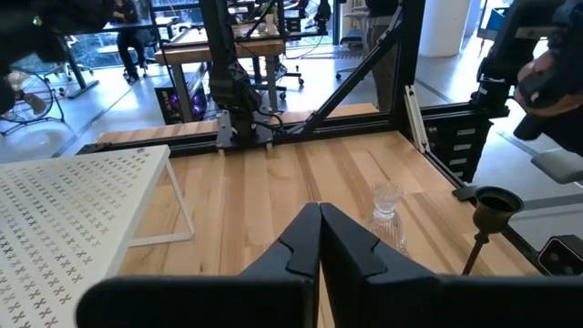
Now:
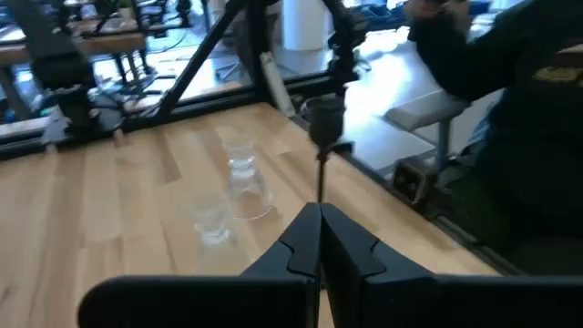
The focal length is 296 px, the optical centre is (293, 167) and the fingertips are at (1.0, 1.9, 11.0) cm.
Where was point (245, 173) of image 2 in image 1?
[387, 215]
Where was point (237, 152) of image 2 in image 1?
[385, 198]
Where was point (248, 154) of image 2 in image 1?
[394, 201]
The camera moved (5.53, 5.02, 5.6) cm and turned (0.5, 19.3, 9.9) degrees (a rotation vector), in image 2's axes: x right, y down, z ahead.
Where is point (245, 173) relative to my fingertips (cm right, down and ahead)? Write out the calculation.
Match in image 1: (387, 215)
Lens distortion: small
Corrected for the turn = (387, 215) rotated by (-0.5, -19.3, -9.9) degrees = (291, 208)
Parallax in x = 291 - 245 = 46 px
Pixels from centre = 291 - 293 = -2 px
Depth = (focal length × move right - pixels from centre × move ahead) / parallax = (296 × 5.53 - (-2) × 5.6) / 46 = (1636.88 - (-11.2)) / 46 = 1648.08 / 46 = 35.8 cm
Right of the camera = (x - centre x) × depth / focal length = (245 - 293) × 35.8 / 296 = -5.8 cm
Down from the camera = (y - centre y) × depth / focal length = (173 - 167) × 35.8 / 296 = 0.7 cm
Offset = (right, down, depth) - fingertips = (-5.8, 0.7, 35.8) - (1.0, 1.9, 11.0) = (-6.8, -1.2, 24.8) cm
Between the fingers? no
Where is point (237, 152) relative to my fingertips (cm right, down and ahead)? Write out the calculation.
Match in image 1: (385, 198)
Lens distortion: small
Corrected for the turn = (385, 198) rotated by (-0.5, -19.3, -9.9) degrees = (287, 192)
Parallax in x = 287 - 237 = 50 px
Pixels from centre = 287 - 293 = -6 px
Depth = (focal length × move right - pixels from centre × move ahead) / parallax = (296 × 5.53 - (-6) × 5.6) / 50 = (1636.88 - (-33.6)) / 50 = 1670.48 / 50 = 33.4 cm
Right of the camera = (x - centre x) × depth / focal length = (237 - 293) × 33.4 / 296 = -6.3 cm
Down from the camera = (y - centre y) × depth / focal length = (152 - 167) × 33.4 / 296 = -1.7 cm
Offset = (right, down, depth) - fingertips = (-6.3, -1.7, 33.4) - (1.0, 1.9, 11.0) = (-7.3, -3.6, 22.4) cm
Between the fingers? no
